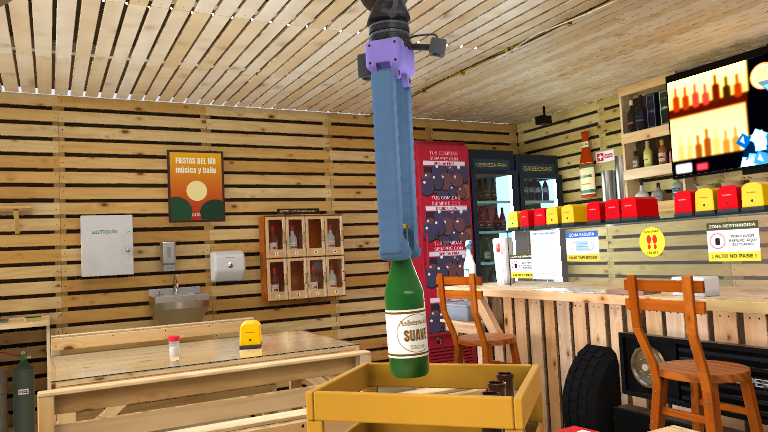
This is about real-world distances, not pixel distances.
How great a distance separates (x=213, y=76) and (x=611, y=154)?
3539 mm

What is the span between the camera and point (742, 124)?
4381 millimetres

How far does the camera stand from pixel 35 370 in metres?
4.679

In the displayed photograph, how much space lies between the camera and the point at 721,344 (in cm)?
269.5

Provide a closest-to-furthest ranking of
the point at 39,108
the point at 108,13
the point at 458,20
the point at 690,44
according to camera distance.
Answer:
the point at 108,13, the point at 458,20, the point at 690,44, the point at 39,108

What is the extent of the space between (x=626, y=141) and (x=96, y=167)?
14.265 feet

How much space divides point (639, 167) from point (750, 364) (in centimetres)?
317.0

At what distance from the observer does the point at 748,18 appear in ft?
12.827

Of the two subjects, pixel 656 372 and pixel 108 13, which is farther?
pixel 108 13

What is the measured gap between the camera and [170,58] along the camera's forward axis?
413.9 centimetres

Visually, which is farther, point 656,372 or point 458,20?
point 458,20

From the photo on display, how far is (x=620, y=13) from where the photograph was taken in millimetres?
3713

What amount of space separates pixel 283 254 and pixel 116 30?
2.398 meters

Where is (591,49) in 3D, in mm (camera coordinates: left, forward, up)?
(-1431, 4388, 1148)

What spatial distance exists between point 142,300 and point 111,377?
2676 mm

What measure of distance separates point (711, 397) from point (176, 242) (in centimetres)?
414.8

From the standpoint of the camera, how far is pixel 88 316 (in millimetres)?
4867

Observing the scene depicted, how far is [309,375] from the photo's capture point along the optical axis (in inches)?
93.88

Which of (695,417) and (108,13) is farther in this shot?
(108,13)

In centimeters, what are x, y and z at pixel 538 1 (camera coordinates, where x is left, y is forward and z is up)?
(-84.3, 347.1, 117.0)

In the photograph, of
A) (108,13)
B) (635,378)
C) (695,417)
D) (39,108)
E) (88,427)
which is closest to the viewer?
(88,427)

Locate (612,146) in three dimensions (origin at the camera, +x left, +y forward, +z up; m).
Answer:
(-2.096, 5.837, 0.637)

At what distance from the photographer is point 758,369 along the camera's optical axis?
2.565 m
